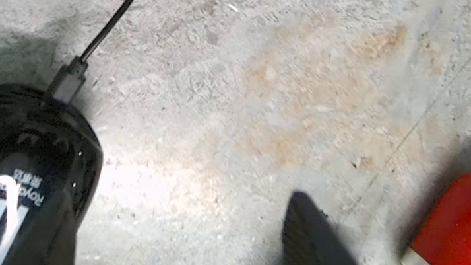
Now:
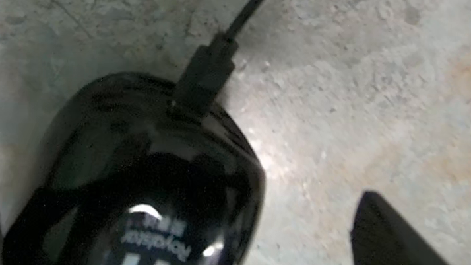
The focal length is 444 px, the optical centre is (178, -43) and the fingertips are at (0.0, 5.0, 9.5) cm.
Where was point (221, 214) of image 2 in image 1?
[66, 173]
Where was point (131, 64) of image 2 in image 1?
[11, 82]
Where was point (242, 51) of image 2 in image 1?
[93, 69]
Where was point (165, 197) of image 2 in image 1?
[27, 161]
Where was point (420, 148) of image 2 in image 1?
[231, 131]
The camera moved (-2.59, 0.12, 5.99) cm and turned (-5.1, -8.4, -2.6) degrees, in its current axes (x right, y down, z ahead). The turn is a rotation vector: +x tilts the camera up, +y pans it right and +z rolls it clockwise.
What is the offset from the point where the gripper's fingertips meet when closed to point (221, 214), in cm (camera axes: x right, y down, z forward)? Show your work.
Match in image 1: (66, 173)
Lens distortion: small
Corrected for the turn = (66, 173) rotated by (5.1, 8.4, 2.6) degrees = (128, 118)
Shift in y = 118 - 214 = -96 px
Pixels from centre = 118 - (-43) = 161 px
Depth = (focal length * move down - pixels from centre * move ahead) / shift = (444 * 0.12 - 161 * 5.99) / (-96) = (53.28 - 964.39) / (-96) = -911.11 / (-96) = 9.5 cm
Right of the camera: about 0.9 cm
Down from the camera: about 5.1 cm
From the fingertips = (right, down, depth) - fingertips = (0.9, 5.1, 9.5) - (0.0, 5.0, 9.5) = (0.9, 0.1, 0.0) cm
Between the fingers? yes
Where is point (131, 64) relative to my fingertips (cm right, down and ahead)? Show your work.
Match in image 1: (11, 82)
Lens distortion: small
Corrected for the turn = (11, 82) rotated by (5.1, 8.4, 2.6) degrees = (80, 30)
Shift in x = 80 - 131 = -51 px
Pixels from centre = 80 - 178 = -98 px
Depth = (focal length * move right - pixels from centre * move ahead) / shift = (444 * (-2.59) - (-98) * 5.99) / (-51) = (-1149.96 - (-587.02)) / (-51) = -562.94 / (-51) = 11.0 cm
Right of the camera: about -1.1 cm
Down from the camera: about 2.5 cm
From the fingertips = (right, down, depth) - fingertips = (-1.1, 2.5, 11.0) - (0.0, 5.0, 9.5) = (-1.1, -2.5, 1.5) cm
Between the fingers? no
